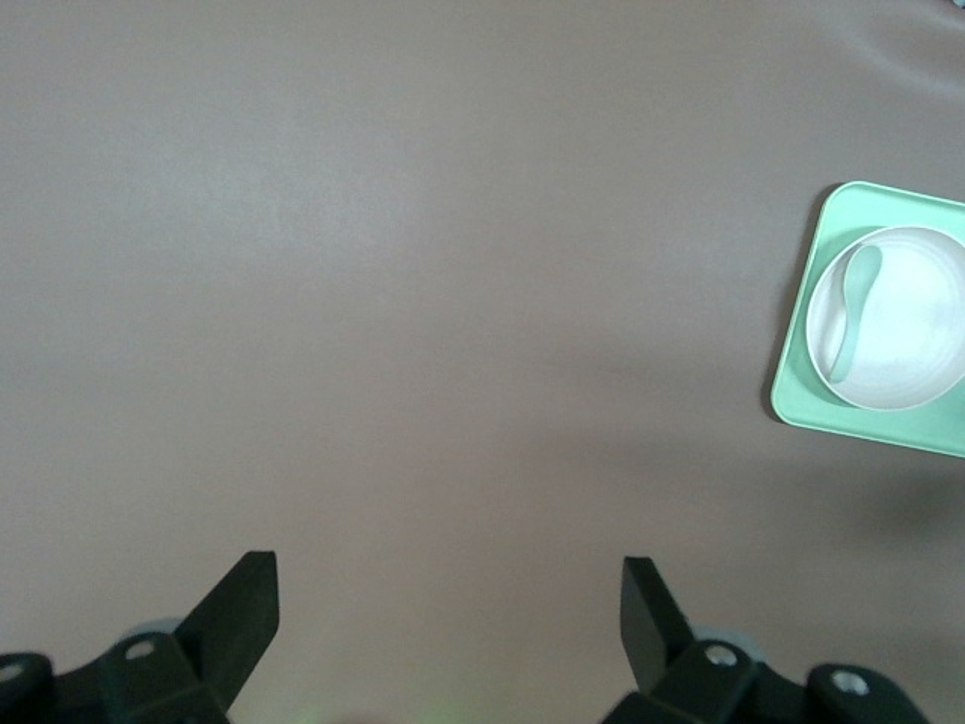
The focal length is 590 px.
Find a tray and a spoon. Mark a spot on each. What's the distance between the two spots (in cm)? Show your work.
Tray: pixel (860, 207), depth ≈ 62.0 cm
Spoon: pixel (863, 270), depth ≈ 62.5 cm
Difference in the image plane ≈ 6.7 cm
Depth difference = 62.5 - 62.0 = 0.5 cm
Straight-line distance = √(difference in the image plane² + depth difference²) = √(6.7² + 0.5²) = 6.7 cm
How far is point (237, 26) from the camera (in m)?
0.57
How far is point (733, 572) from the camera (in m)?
0.68
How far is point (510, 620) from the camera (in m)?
0.68
